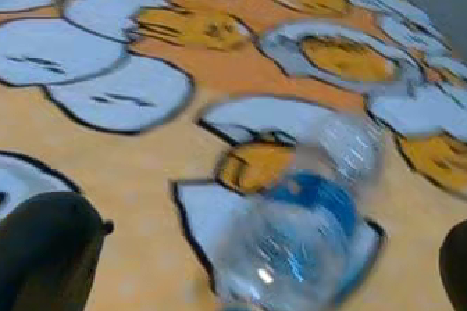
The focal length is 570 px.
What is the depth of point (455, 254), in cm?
10.0
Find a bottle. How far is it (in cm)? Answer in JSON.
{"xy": [280, 261], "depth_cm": 28.9}
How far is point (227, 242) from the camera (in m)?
0.328
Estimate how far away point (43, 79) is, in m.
0.433
